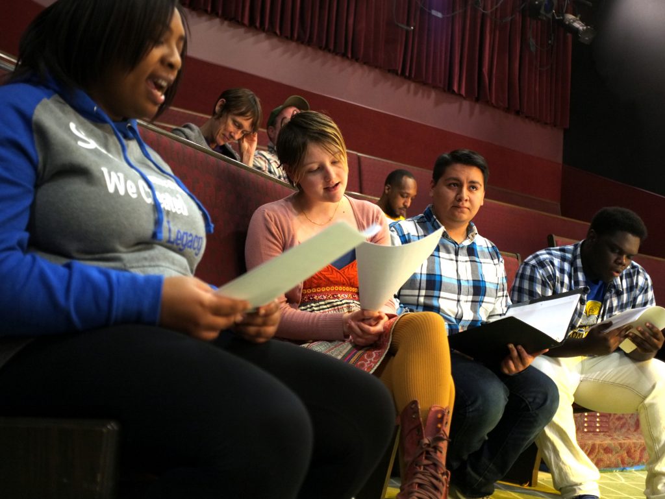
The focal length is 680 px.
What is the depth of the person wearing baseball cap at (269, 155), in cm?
235.2
